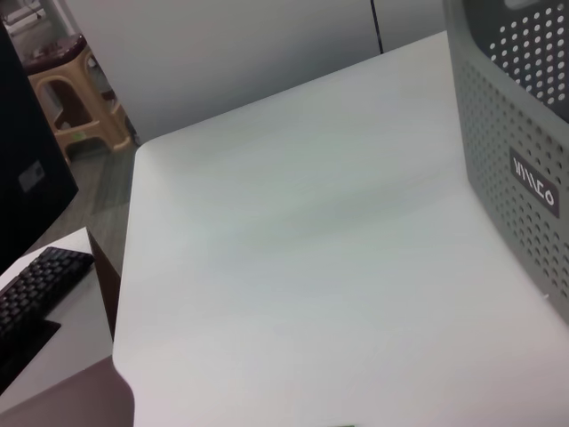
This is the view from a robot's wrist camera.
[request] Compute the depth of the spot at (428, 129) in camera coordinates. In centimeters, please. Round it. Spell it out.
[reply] fifty-nine centimetres
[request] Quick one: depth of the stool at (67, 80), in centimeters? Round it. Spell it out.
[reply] two hundred thirty-three centimetres
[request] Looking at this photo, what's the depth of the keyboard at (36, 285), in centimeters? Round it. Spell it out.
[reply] ninety-one centimetres
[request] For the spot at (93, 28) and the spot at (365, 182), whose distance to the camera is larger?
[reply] the spot at (93, 28)
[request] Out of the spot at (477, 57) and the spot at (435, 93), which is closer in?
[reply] the spot at (477, 57)
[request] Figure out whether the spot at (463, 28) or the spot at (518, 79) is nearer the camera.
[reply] the spot at (463, 28)
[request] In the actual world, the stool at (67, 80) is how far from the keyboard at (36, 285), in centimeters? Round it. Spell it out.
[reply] one hundred sixty-eight centimetres
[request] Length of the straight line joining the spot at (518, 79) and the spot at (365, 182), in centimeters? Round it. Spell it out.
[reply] seventeen centimetres
